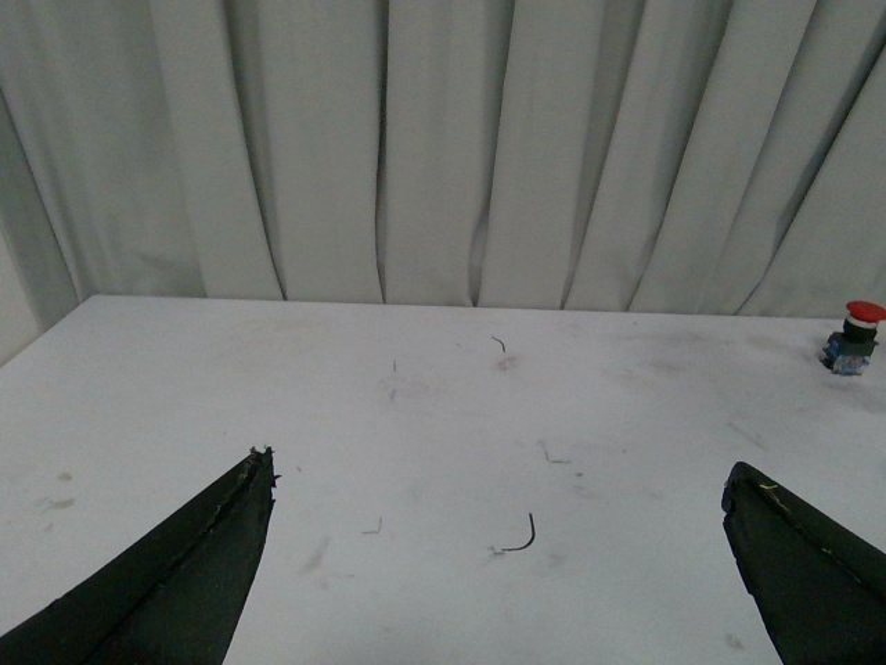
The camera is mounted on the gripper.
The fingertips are 10.3 inches off the table.
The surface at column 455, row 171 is 7.0 inches above the table.
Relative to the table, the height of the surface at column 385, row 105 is 9.4 inches.
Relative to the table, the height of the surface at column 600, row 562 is 0.0 inches.
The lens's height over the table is 13.1 inches.
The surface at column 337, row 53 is 11.3 inches above the table.
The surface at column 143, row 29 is 11.8 inches above the table.
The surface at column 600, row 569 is 0.0 inches above the table.
